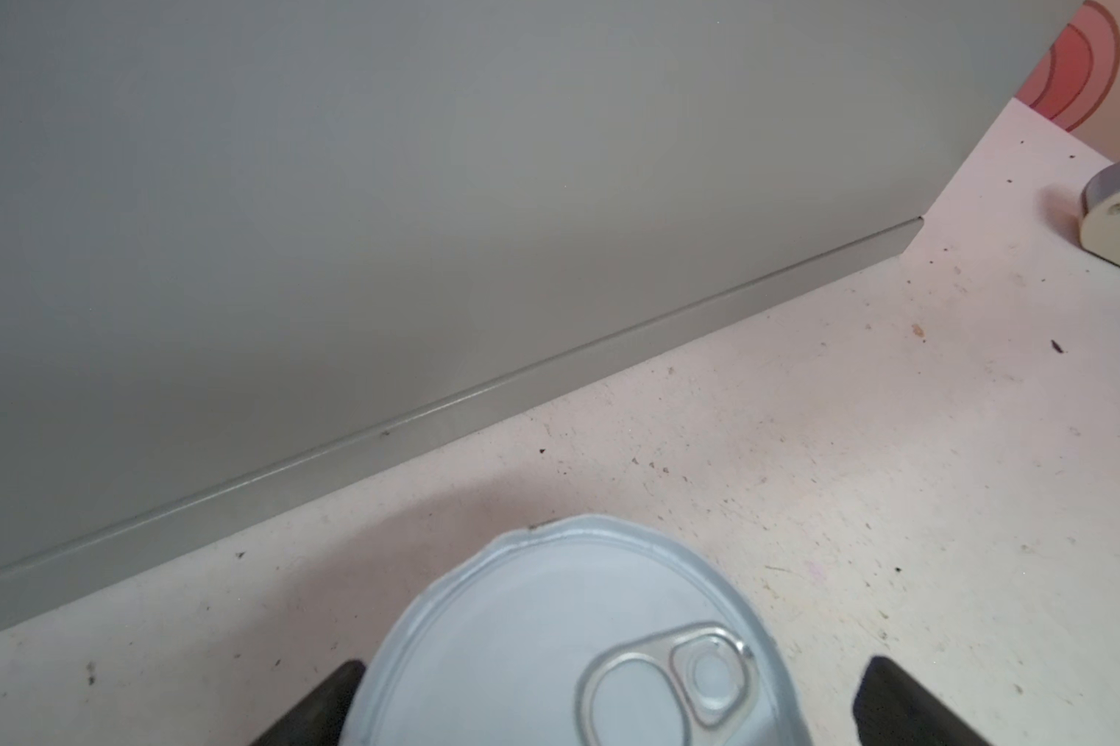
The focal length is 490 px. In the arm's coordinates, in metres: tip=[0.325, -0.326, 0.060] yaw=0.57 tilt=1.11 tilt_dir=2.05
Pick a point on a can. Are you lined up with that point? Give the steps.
Can: at (575, 710)
Where the gripper would land, going straight down: (608, 695)
Gap right in the image ~ -0.009 m
Gap up in the image ~ -0.004 m
Image right, in the arm's axes = (cos(yaw), sin(yaw)) = (cos(0.57), sin(0.57)) = (0.842, 0.540)
Image up, in the arm's axes = (-sin(yaw), cos(yaw)) = (-0.540, 0.842)
Move = gap right * image right + gap up * image up = -0.009 * (0.842, 0.540) + (-0.004) * (-0.540, 0.842) = (-0.005, -0.008) m
Goal = tip + move = (0.325, -0.326) + (-0.005, -0.008) = (0.320, -0.334) m
Length of the move = sqrt((-0.005)**2 + (-0.008)**2) = 0.009 m
Lined up (within 0.02 m)? 0.009 < 0.02, so yes
